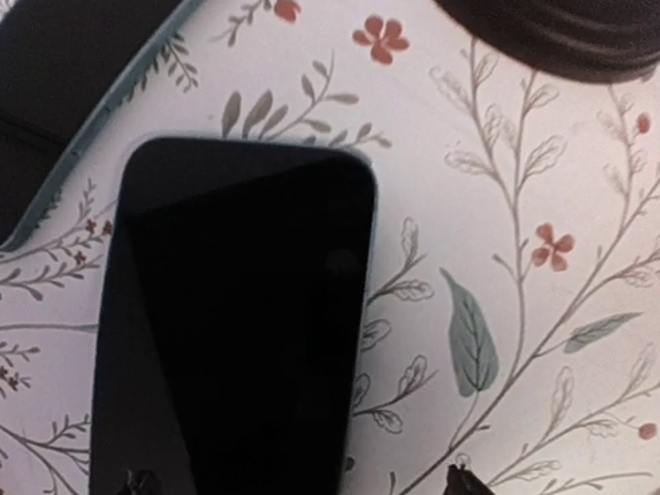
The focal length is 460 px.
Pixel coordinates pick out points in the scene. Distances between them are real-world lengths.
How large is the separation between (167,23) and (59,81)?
0.040 metres

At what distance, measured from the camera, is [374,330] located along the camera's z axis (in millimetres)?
120

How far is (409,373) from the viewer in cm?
11.8

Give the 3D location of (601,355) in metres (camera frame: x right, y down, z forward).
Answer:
(0.081, 0.031, 0.117)

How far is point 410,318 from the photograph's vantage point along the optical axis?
0.120 m

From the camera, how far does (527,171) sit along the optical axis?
124mm

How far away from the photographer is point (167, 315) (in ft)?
0.382

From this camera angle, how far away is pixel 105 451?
11.5cm

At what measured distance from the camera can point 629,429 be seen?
114 millimetres

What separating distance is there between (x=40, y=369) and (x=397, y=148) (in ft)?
0.418

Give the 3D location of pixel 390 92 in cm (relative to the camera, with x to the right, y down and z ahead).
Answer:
(1.8, -4.5, 12.7)

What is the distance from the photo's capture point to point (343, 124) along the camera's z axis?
12.6 cm

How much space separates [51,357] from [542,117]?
0.167m

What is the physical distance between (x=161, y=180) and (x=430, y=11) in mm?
97

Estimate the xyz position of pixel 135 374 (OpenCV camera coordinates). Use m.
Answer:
(-0.053, 0.035, 0.115)

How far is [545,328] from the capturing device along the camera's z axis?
11.9 centimetres

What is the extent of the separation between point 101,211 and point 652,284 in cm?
17.0

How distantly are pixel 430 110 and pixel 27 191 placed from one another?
124mm
